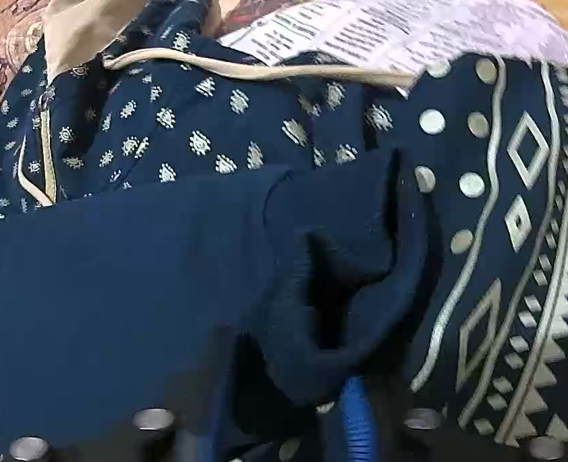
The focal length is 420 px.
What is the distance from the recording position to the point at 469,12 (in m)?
0.182

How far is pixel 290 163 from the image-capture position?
158mm

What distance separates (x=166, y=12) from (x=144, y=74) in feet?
0.348

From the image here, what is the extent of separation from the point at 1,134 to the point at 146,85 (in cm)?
18.8

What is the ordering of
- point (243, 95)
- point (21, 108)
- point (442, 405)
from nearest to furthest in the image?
point (442, 405) < point (243, 95) < point (21, 108)

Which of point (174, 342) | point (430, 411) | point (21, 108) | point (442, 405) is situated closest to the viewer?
point (430, 411)

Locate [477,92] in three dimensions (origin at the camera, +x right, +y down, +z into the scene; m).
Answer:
(0.063, -0.045, 0.119)

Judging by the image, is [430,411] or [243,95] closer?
[430,411]

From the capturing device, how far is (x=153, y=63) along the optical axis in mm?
206

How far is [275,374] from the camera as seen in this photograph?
0.346ft

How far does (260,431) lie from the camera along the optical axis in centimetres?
11.0

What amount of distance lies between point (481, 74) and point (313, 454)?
128 millimetres

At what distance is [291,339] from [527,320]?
0.067 meters

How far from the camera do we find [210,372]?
0.296ft

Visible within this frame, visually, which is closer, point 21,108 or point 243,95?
point 243,95

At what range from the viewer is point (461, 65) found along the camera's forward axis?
119 millimetres

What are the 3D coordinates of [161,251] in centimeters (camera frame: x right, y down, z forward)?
(-5.0, 0.8, 16.5)

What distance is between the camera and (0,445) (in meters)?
0.157

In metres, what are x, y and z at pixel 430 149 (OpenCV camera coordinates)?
(0.046, -0.026, 0.123)

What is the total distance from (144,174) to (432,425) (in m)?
0.175

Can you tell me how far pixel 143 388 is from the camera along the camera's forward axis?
0.481 feet

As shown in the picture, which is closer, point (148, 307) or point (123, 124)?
point (148, 307)

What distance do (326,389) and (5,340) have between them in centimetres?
19.3
